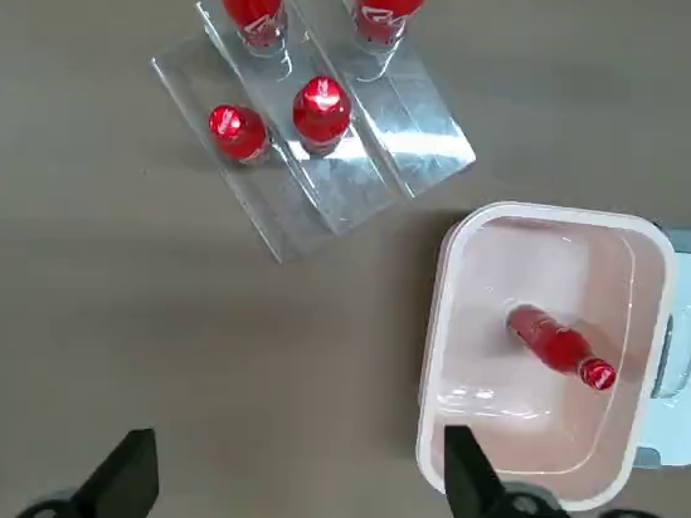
(1) What's the depth to point <475, 429>? Give it in m.
Solution: 0.665
(2) Kindly provide the distance between point <506, 5> and point <653, 116>. Give it in m.
Solution: 0.229
(3) Would you say point <263, 404> lies more than 0.3 m from where the camera is?
Solution: Yep
(4) what is distance of point <423, 73> to the camera
Give it in m.
Solution: 0.596
(5) How much is the distance from point <475, 429> to point <509, 58>? Give it in m.
Solution: 0.482
(6) What distance is point <79, 358> from the camera at? Give it in m.
Solution: 0.645
(7) Less than 0.9 m between the lens and point <509, 58>?
Solution: Yep
